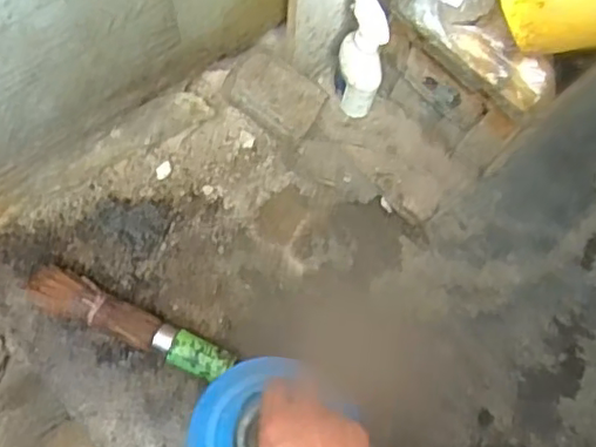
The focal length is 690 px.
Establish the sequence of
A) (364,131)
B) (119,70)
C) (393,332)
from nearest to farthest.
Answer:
(119,70) → (393,332) → (364,131)

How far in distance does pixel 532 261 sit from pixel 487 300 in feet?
0.32

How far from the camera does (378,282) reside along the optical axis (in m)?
1.00

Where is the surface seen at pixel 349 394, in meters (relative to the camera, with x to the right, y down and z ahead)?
(0.069, 0.232, 0.947)

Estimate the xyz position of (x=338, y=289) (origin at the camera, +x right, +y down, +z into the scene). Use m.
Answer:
(0.058, 0.094, 1.001)

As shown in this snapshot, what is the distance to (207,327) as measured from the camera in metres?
0.97

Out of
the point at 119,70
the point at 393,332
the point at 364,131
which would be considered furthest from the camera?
the point at 364,131

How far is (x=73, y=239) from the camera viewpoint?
100.0 cm

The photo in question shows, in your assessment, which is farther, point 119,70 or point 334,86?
point 334,86

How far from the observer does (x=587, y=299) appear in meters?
1.03

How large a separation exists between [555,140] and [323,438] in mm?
743

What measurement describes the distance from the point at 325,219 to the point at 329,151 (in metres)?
0.11

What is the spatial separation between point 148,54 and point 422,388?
0.57 m

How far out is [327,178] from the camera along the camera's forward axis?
1.05 meters

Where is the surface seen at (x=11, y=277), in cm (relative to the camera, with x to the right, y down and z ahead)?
(-40.7, 7.6, 98.0)

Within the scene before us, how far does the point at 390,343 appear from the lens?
0.97 meters

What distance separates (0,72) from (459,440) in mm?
717

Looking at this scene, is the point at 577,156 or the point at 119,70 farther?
the point at 577,156

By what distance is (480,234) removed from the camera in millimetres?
1053

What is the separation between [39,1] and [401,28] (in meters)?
0.47

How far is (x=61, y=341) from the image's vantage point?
0.95 metres

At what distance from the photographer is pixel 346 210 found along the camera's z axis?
1.04 meters

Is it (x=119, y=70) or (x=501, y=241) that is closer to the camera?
(x=119, y=70)
